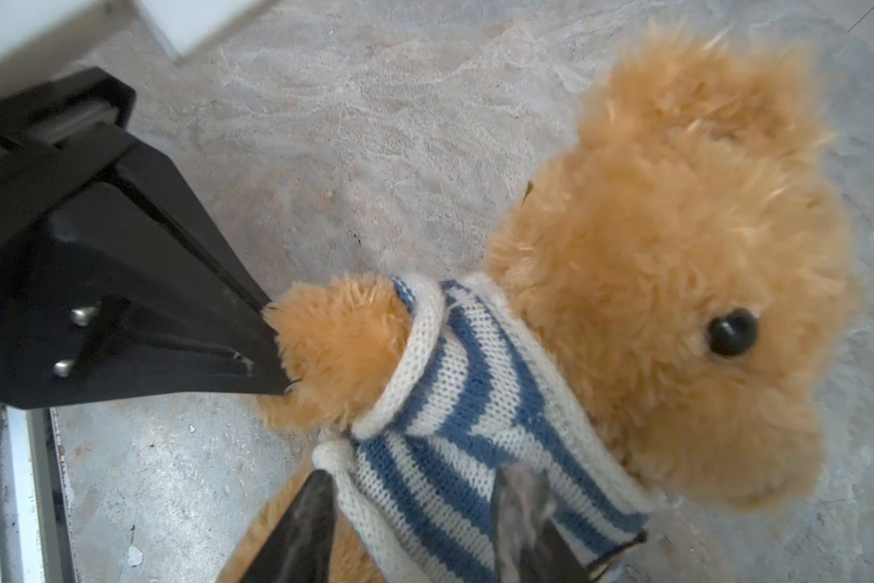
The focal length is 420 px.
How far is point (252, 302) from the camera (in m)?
0.134
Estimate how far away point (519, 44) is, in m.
0.373
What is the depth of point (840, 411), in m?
0.250
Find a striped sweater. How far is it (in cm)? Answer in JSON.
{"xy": [475, 407], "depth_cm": 12.3}
